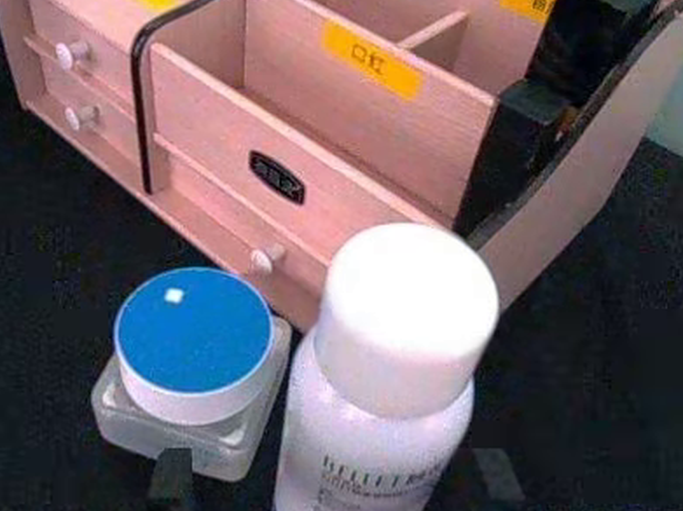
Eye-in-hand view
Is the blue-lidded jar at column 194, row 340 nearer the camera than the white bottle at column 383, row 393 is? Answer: Nope
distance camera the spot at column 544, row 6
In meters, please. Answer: Close to 0.287 m.
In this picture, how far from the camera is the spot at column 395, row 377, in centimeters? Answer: The depth is 13.6 cm.
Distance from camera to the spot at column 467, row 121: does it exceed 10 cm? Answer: Yep
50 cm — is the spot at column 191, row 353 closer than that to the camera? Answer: Yep
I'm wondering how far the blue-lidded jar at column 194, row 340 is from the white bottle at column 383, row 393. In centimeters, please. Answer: 10.5 cm
